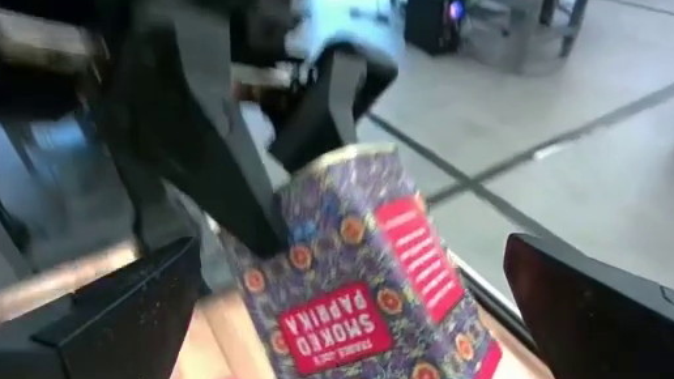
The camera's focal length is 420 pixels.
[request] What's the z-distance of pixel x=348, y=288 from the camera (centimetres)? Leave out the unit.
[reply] 12.3
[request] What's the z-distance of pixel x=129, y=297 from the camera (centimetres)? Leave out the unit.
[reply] 7.3
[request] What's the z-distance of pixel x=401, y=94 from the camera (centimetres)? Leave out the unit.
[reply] 304.3
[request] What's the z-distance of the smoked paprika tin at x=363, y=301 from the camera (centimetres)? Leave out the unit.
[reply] 12.2
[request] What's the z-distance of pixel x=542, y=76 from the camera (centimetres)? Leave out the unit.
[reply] 314.7
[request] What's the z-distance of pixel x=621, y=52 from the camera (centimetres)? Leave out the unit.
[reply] 333.6
